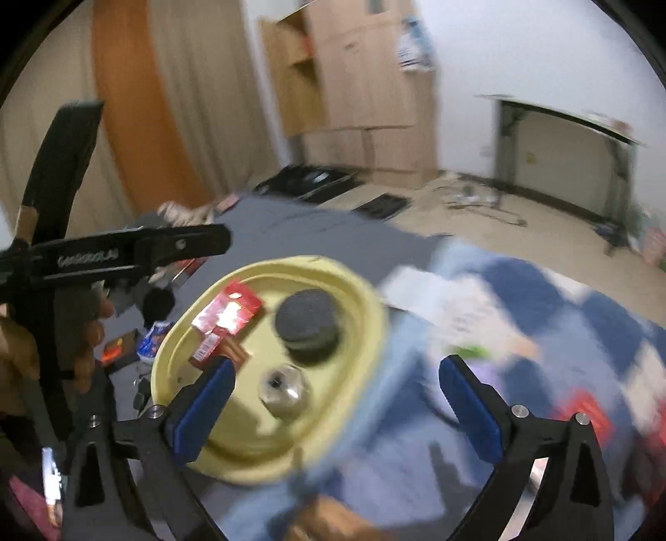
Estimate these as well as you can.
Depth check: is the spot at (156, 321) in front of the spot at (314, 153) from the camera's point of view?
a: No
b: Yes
b

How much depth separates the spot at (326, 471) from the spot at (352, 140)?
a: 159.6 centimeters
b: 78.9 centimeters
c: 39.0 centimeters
a

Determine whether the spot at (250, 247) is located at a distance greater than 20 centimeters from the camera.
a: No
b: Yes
b

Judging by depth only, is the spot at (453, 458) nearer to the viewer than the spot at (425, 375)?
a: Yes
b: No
a

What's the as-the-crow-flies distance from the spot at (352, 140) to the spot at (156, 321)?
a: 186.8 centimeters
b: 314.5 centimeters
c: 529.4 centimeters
a

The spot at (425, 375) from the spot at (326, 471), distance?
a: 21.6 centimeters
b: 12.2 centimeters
b

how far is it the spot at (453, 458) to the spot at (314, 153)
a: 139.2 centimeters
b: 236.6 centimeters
b

